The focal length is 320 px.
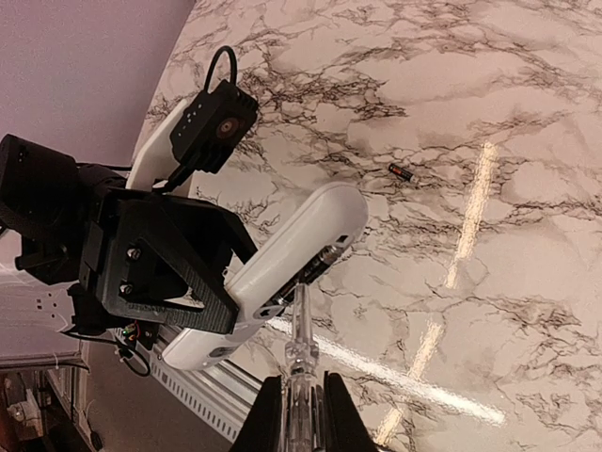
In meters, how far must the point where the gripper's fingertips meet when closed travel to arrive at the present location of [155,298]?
0.11

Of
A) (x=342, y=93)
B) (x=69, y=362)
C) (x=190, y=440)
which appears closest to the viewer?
(x=342, y=93)

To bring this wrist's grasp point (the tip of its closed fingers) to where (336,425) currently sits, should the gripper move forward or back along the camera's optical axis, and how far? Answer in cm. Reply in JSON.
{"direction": "back", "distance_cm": 2.9}

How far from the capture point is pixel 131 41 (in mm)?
607

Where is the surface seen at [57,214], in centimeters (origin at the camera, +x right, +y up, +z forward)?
(-16.1, 0.6, 18.1)

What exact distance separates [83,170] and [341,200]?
207mm

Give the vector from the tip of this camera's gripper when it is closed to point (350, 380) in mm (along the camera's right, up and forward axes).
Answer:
(64, -133, 253)

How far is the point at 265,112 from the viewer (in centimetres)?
46.3

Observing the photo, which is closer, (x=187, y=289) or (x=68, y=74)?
(x=187, y=289)

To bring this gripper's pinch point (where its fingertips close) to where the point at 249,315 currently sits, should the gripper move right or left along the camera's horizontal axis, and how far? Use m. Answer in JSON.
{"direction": "left", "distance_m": 0.023}

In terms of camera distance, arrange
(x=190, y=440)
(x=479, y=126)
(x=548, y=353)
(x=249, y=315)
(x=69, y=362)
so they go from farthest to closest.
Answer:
(x=69, y=362), (x=190, y=440), (x=479, y=126), (x=548, y=353), (x=249, y=315)

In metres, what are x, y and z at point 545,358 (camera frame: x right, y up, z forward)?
(0.259, -0.138, 0.244)

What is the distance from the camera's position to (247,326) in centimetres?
15.5

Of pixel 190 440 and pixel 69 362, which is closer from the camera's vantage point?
pixel 190 440

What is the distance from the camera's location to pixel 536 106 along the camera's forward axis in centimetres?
27.7

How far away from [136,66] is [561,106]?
807 mm

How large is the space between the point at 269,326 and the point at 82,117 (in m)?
0.58

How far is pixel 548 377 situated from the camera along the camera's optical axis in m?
0.24

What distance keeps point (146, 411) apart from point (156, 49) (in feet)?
2.67

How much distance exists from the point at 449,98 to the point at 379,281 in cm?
22.8

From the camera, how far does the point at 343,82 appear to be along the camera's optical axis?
40.4cm

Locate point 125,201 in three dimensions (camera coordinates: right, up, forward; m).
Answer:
(-0.087, 0.011, 0.153)

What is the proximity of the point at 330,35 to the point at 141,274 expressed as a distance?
42.8cm

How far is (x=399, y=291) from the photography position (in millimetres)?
337

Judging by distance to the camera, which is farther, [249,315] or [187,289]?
[187,289]

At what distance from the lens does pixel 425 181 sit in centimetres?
33.7

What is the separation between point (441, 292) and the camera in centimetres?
31.4
